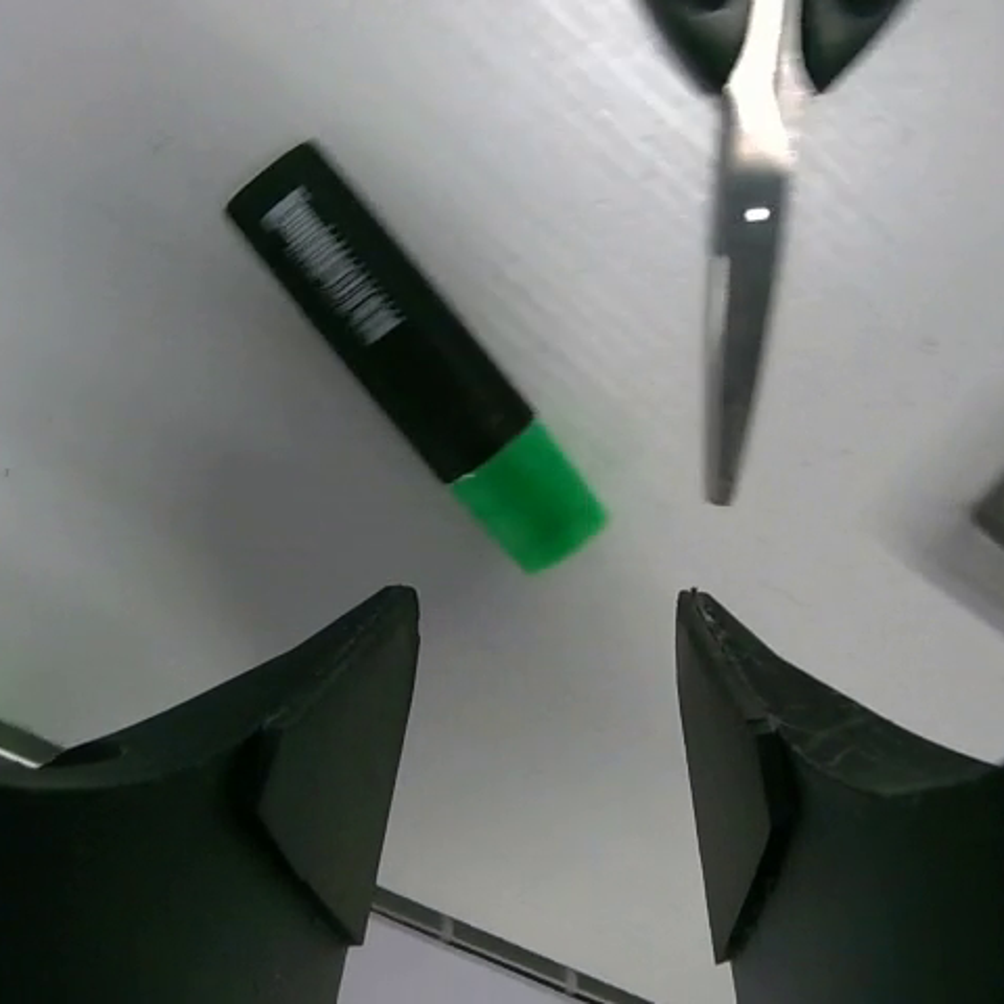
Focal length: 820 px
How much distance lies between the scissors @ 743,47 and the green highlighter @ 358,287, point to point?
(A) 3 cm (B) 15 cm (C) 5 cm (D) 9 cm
D
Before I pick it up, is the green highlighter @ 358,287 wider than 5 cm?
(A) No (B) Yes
A
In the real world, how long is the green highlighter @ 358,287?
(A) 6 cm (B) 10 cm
B
